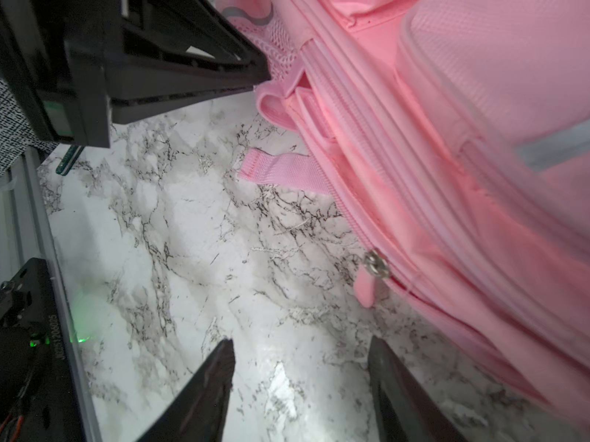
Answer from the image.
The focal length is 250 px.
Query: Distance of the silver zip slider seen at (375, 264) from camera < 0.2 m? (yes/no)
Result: Yes.
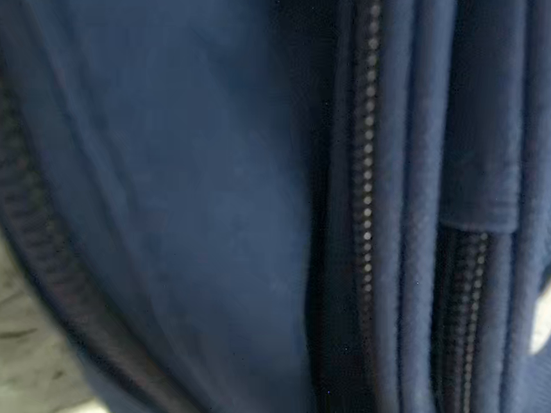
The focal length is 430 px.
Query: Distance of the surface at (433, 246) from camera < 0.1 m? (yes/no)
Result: Yes.
